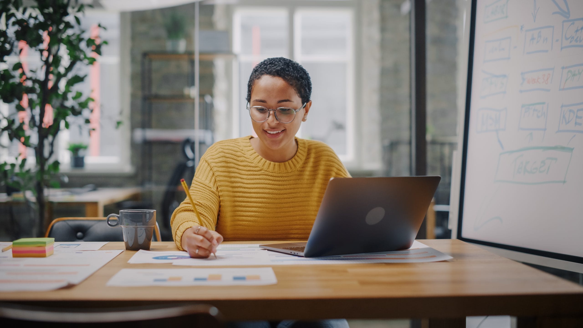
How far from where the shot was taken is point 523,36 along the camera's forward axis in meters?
1.37

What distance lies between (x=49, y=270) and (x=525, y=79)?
4.76 ft

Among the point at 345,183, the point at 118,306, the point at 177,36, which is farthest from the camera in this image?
the point at 177,36

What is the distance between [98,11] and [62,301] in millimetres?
3070

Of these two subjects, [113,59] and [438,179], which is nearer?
[438,179]

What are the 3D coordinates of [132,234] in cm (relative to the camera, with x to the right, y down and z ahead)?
(-41, 18, 105)

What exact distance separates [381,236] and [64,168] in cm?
272

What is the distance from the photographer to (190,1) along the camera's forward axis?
3.09m

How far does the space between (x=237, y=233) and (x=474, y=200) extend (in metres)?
0.88

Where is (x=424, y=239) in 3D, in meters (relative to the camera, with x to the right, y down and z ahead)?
(0.42, 0.24, 1.30)

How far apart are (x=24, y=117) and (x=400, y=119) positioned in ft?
9.52

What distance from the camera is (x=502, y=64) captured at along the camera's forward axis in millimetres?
1442

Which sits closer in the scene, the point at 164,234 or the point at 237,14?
the point at 164,234

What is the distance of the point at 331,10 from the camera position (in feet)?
12.8

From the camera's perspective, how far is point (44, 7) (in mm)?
2201

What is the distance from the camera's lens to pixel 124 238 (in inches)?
41.8

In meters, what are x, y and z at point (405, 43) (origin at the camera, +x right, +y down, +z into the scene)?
(1.06, -1.11, 3.79)

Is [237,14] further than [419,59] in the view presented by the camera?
Yes

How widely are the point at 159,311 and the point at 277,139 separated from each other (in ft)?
2.88

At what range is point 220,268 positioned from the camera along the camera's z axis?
856mm

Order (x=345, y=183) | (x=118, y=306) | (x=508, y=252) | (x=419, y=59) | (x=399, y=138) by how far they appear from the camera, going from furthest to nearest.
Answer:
(x=399, y=138), (x=419, y=59), (x=508, y=252), (x=345, y=183), (x=118, y=306)

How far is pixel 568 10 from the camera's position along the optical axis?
1233mm

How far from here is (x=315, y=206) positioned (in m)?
1.40
